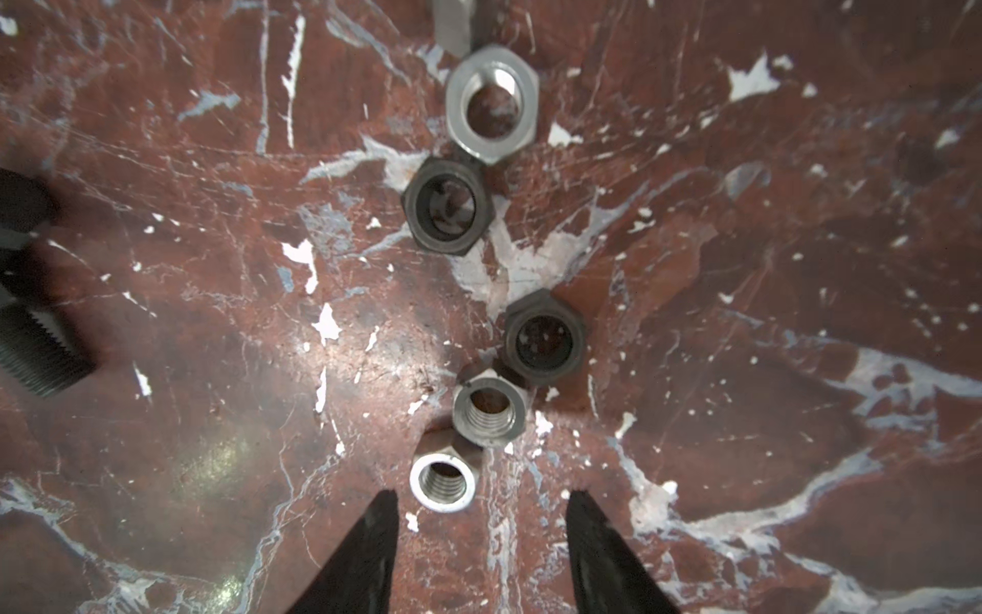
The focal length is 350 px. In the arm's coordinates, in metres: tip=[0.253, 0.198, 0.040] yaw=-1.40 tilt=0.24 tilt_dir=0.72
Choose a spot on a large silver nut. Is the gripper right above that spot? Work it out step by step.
Large silver nut: pixel (492, 67)
Spot straight below the gripper: (483, 451)
Gap right in the image ~ 0.003 m
Gap up in the image ~ 0.104 m
Image right, in the arm's axes = (cos(yaw), sin(yaw)) = (cos(-1.40), sin(-1.40)) = (0.170, -0.985)
Image up, in the arm's axes = (-sin(yaw), cos(yaw)) = (0.985, 0.170)
Move = gap right * image right + gap up * image up = 0.003 * (0.170, -0.985) + 0.104 * (0.985, 0.170) = (0.103, 0.015) m
New position = tip + move = (0.253, 0.198) + (0.103, 0.015) = (0.356, 0.213) m
Length of the move = sqrt(0.103**2 + 0.015**2) = 0.104 m
Lined up (within 0.02 m)? 0.104 >= 0.02, so no
